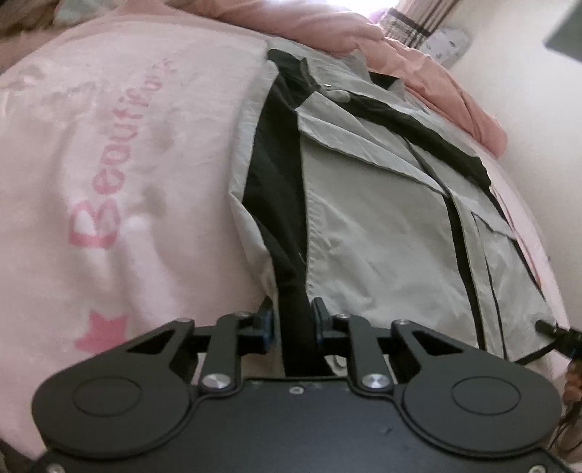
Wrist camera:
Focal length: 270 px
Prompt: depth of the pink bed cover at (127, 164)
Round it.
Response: 17 centimetres

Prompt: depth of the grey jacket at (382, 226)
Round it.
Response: 24 centimetres

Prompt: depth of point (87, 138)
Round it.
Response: 16 centimetres

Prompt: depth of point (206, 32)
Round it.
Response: 38 centimetres

